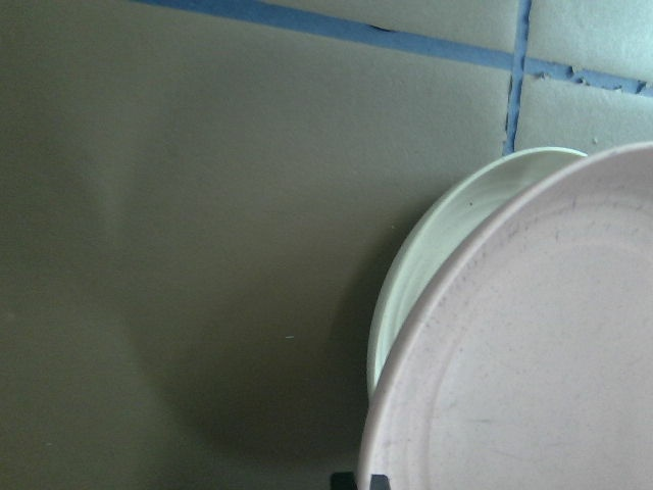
in the picture how much farther away the spot at pixel 150,455 is than the spot at pixel 526,429
3.9 centimetres
in the picture how much farther away the spot at pixel 281,63 is than the spot at pixel 508,406
3.8 centimetres
in the picture how much farther away the spot at pixel 413,45 is than the spot at pixel 57,60
6.6 centimetres
How far is the spot at pixel 57,60 away from the spot at pixel 526,429?
23.3 centimetres
Tell me the distance from the camera to the spot at pixel 37,216.
19.0 centimetres
How far is the spot at pixel 150,455 located from the spot at pixel 413,45?
24.4 centimetres
